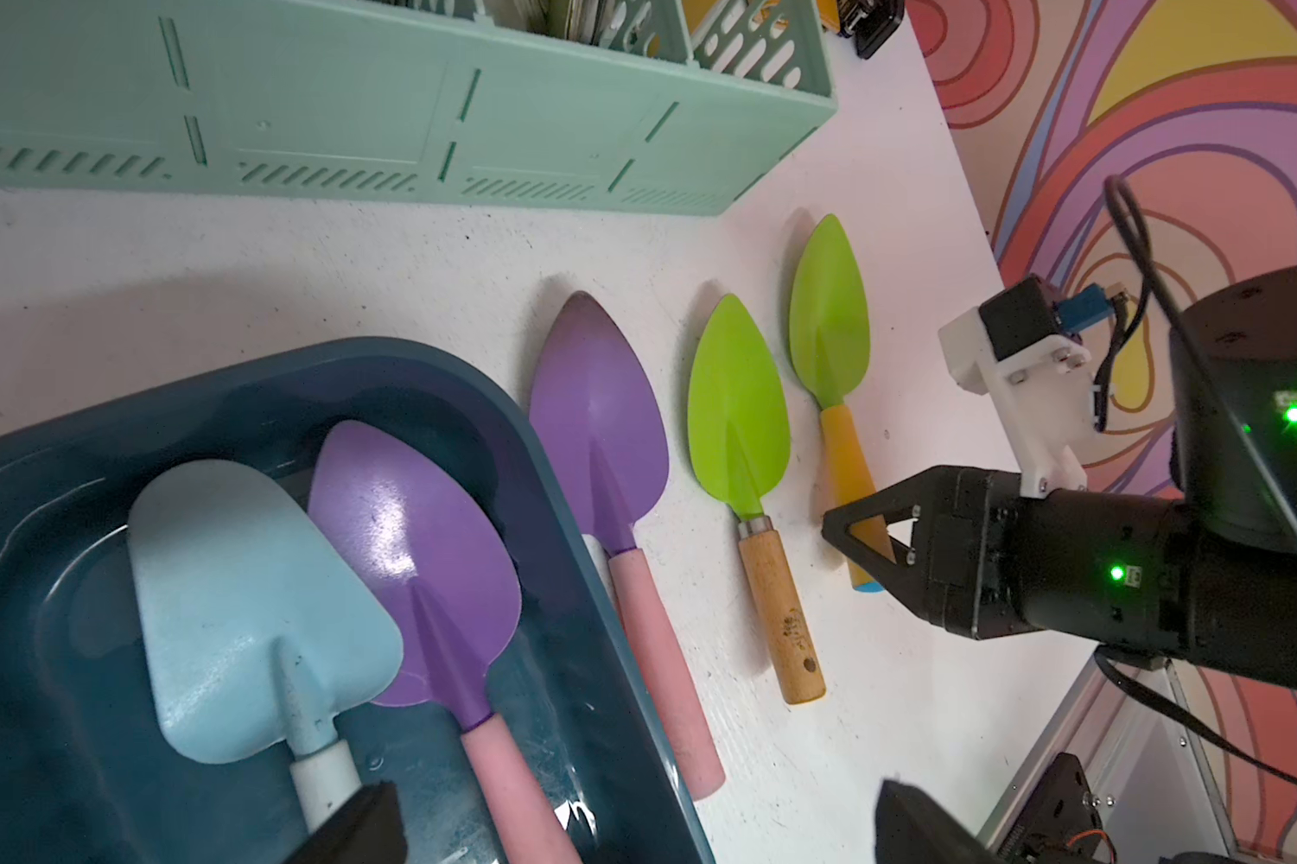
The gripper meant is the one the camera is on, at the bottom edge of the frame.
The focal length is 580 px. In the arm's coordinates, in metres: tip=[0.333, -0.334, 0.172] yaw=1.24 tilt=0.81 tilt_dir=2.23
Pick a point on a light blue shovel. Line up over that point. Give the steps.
Light blue shovel: at (270, 635)
Going straight down, the gripper lands at: (437, 699)
Error right in the image ≈ -0.058 m
Error up in the image ≈ 0.024 m
Image right, in the arm's axes = (cos(yaw), sin(yaw)) = (cos(1.24), sin(1.24)) = (0.325, 0.946)
Image up, in the arm's axes = (-sin(yaw), cos(yaw)) = (-0.946, 0.325)
Move = error right × image right + error up × image up = -0.058 × (0.325, 0.946) + 0.024 × (-0.946, 0.325) = (-0.042, -0.047) m
Target = tip + move = (0.333, -0.334) + (-0.042, -0.047) = (0.291, -0.381) m
Length of the move = √((-0.042)² + (-0.047)²) = 0.063 m
Lined up before the move (within 0.02 m)? 0.063 ≥ 0.02, so no
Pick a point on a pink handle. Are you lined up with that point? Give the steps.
Pink handle: at (657, 649)
Going straight down, the gripper lands at: (437, 699)
Error right in the image ≈ 0.091 m
Error up in the image ≈ 0.015 m
Image right, in the arm's axes = (cos(yaw), sin(yaw)) = (cos(1.24), sin(1.24)) = (0.325, 0.946)
Image up, in the arm's axes = (-sin(yaw), cos(yaw)) = (-0.946, 0.325)
Move = error right × image right + error up × image up = 0.091 × (0.325, 0.946) + 0.015 × (-0.946, 0.325) = (0.015, 0.091) m
Target = tip + move = (0.333, -0.334) + (0.015, 0.091) = (0.348, -0.243) m
Length of the move = √(0.015² + 0.091²) = 0.092 m
Lined up (within 0.02 m)? 0.092 ≥ 0.02, so no
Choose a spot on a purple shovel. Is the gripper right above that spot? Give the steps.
Purple shovel: at (403, 524)
Going straight down, the gripper lands at: (437, 699)
Error right in the image ≈ -0.018 m
Error up in the image ≈ 0.062 m
Image right, in the arm's axes = (cos(yaw), sin(yaw)) = (cos(1.24), sin(1.24)) = (0.325, 0.946)
Image up, in the arm's axes = (-sin(yaw), cos(yaw)) = (-0.946, 0.325)
Move = error right × image right + error up × image up = -0.018 × (0.325, 0.946) + 0.062 × (-0.946, 0.325) = (-0.065, 0.003) m
Target = tip + move = (0.333, -0.334) + (-0.065, 0.003) = (0.268, -0.331) m
Length of the move = √((-0.065)² + 0.003²) = 0.065 m
Lined up (within 0.02 m)? 0.065 ≥ 0.02, so no
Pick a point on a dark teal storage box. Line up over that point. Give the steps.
Dark teal storage box: at (57, 851)
Going straight down, the gripper lands at: (437, 699)
Error right in the image ≈ -0.102 m
Error up in the image ≈ -0.029 m
Image right, in the arm's axes = (cos(yaw), sin(yaw)) = (cos(1.24), sin(1.24)) = (0.325, 0.946)
Image up, in the arm's axes = (-sin(yaw), cos(yaw)) = (-0.946, 0.325)
Move = error right × image right + error up × image up = -0.102 × (0.325, 0.946) + (-0.029) × (-0.946, 0.325) = (-0.006, -0.106) m
Target = tip + move = (0.333, -0.334) + (-0.006, -0.106) = (0.327, -0.440) m
Length of the move = √((-0.006)² + (-0.106)²) = 0.106 m
Lined up before the move (within 0.02 m)? 0.106 ≥ 0.02, so no
